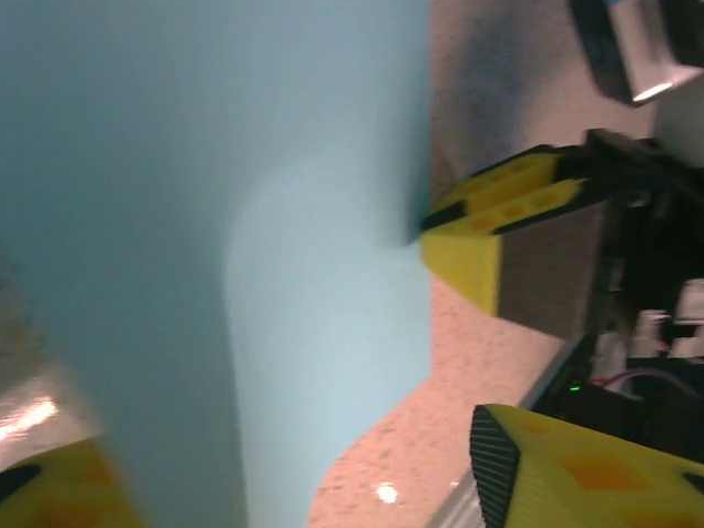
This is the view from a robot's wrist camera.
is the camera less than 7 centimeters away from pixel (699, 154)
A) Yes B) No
B) No
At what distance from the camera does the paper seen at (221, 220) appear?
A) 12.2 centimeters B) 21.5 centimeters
A) 12.2 centimeters
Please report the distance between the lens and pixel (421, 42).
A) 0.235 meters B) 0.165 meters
B) 0.165 meters
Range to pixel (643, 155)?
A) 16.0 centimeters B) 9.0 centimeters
A) 16.0 centimeters
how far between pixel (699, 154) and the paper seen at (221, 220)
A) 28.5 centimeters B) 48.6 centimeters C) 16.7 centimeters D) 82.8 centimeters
C) 16.7 centimeters
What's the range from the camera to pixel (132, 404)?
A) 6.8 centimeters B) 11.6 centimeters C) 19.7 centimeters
B) 11.6 centimeters
